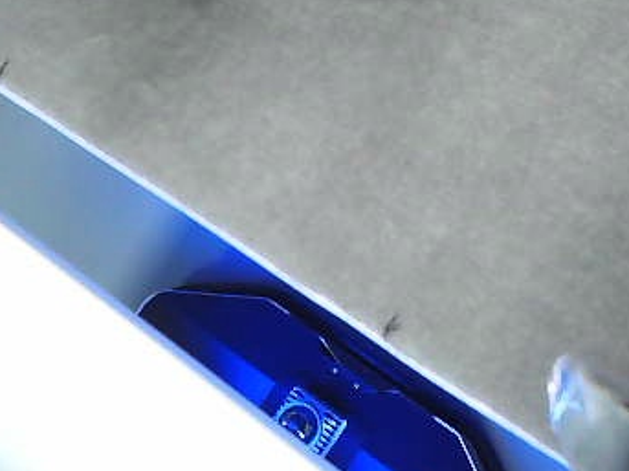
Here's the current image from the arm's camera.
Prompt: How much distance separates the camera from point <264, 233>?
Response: 33.6 cm.

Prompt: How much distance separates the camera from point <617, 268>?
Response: 30.1 cm.

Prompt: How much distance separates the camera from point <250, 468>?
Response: 32.1 cm.

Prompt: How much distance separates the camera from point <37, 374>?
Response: 35.2 cm.

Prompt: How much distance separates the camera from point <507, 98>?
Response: 32.1 cm.

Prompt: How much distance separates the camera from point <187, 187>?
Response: 34.8 cm.

